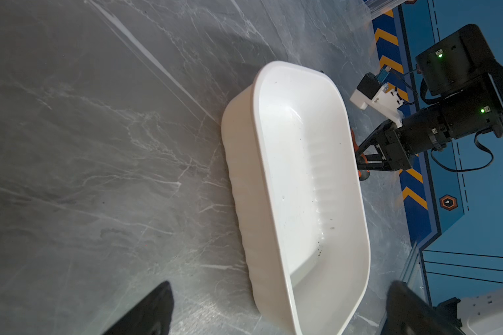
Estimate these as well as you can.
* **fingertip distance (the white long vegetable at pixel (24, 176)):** Not in this picture.
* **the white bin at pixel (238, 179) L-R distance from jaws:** 3.8 cm to the left.
